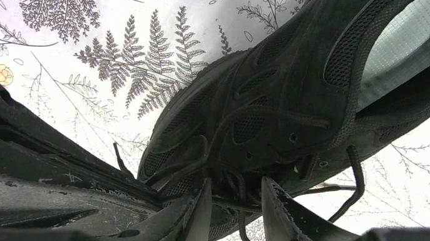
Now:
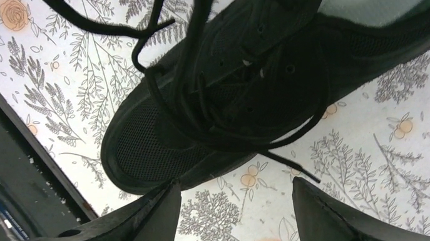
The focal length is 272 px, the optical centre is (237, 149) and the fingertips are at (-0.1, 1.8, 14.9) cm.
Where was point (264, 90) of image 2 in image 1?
[299, 179]
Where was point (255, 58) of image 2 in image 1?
[289, 160]
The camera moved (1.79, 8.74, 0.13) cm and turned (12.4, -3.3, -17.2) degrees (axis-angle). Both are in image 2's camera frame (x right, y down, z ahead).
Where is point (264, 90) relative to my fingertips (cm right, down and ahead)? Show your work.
In image 1: (299, 179)
Lens distortion: small
Without the rotation = (299, 179) rotated by (-12.4, 3.3, 17.2) degrees = (298, 262)
Parallax in y = 262 - 90 = 172 px
Pixels from centre = 262 - 149 = 113 px
Depth = (focal length * move down - pixels from centre * move ahead) / parallax = (272 * 8.74 - 113 * 0.13) / 172 = (2377.28 - 14.69) / 172 = 2362.59 / 172 = 13.7 cm
Right of the camera = (x - centre x) * depth / focal length = (264 - 237) * 13.7 / 272 = 1.4 cm
Down from the camera = (y - centre y) * depth / focal length = (90 - 149) * 13.7 / 272 = -3.0 cm
From the fingertips = (right, down, depth) - fingertips = (1.4, -3.0, 13.7) - (-0.1, 1.8, 14.9) = (1.5, -4.8, -1.2) cm
Between the fingers? no
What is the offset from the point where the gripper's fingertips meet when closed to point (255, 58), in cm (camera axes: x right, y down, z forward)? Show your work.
In image 1: (289, 160)
Lens distortion: small
Without the rotation = (289, 160) rotated by (-12.4, 3.3, 17.2) degrees = (293, 238)
Parallax in y = 238 - 58 = 180 px
Pixels from centre = 238 - 149 = 89 px
Depth = (focal length * move down - pixels from centre * move ahead) / parallax = (272 * 8.74 - 89 * 0.13) / 180 = (2377.28 - 11.57) / 180 = 2365.71 / 180 = 13.1 cm
Right of the camera = (x - centre x) * depth / focal length = (255 - 237) * 13.1 / 272 = 0.9 cm
Down from the camera = (y - centre y) * depth / focal length = (58 - 149) * 13.1 / 272 = -4.4 cm
From the fingertips = (right, down, depth) - fingertips = (0.9, -4.4, 13.1) - (-0.1, 1.8, 14.9) = (1.0, -6.2, -1.8) cm
Between the fingers? no
